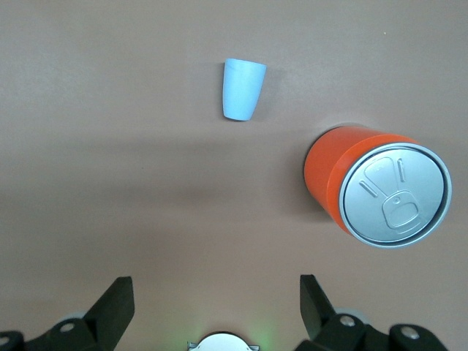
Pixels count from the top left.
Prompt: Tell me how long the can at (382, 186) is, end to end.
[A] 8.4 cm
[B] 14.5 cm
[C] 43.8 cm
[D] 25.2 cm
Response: [D] 25.2 cm

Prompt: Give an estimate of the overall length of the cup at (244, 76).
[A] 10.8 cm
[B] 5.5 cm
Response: [A] 10.8 cm

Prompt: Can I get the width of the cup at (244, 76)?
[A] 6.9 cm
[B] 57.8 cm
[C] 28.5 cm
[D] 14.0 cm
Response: [A] 6.9 cm

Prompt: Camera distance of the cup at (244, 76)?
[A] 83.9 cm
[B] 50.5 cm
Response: [B] 50.5 cm

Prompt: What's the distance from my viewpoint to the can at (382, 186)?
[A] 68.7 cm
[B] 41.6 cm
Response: [B] 41.6 cm

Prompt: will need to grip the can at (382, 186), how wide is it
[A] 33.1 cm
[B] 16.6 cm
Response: [B] 16.6 cm

